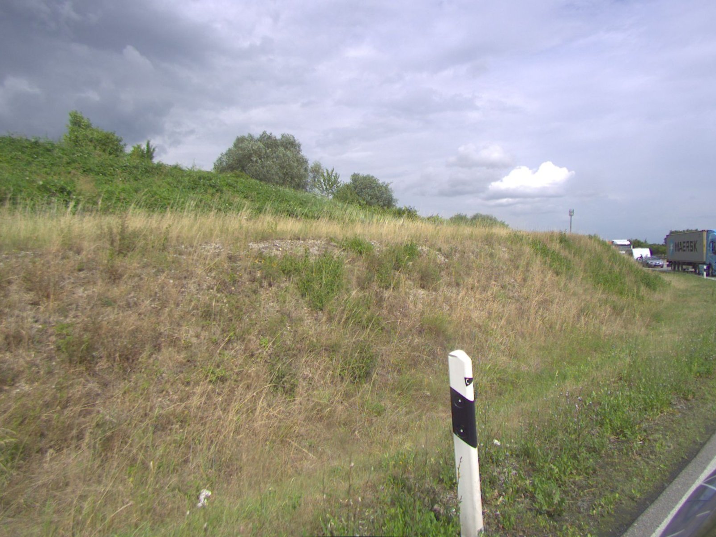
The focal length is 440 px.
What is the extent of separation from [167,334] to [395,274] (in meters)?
4.66

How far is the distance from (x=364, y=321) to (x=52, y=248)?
4.48 metres

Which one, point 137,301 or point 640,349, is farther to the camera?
point 640,349

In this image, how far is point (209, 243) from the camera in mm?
7620

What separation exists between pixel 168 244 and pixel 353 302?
10.3 ft

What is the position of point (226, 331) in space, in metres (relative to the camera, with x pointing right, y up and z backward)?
(-1.72, -0.80, -5.83)

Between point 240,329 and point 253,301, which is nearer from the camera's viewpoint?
point 240,329

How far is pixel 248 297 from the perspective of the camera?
658 centimetres

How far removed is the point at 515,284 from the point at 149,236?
8.93 m

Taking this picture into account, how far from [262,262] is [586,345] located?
272 inches

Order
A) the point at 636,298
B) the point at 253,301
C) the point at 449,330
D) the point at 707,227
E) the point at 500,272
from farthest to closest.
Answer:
the point at 707,227 > the point at 636,298 > the point at 500,272 > the point at 449,330 > the point at 253,301

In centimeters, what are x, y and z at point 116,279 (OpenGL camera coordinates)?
(-322, -14, -593)

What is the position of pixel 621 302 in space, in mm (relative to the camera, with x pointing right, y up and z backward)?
(8772, -1080, -14780)

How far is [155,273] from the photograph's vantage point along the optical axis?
6331 millimetres

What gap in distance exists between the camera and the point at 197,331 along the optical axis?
5.67 metres

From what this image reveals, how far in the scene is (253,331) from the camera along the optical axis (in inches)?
232

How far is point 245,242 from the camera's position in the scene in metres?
7.67

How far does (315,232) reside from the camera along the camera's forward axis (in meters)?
9.87

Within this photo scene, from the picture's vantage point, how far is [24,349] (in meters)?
4.52

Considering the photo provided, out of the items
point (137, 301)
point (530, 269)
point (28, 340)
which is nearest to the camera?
point (28, 340)

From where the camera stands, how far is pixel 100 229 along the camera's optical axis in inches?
261

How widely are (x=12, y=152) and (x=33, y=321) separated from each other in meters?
15.9

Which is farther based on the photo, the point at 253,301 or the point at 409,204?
the point at 409,204
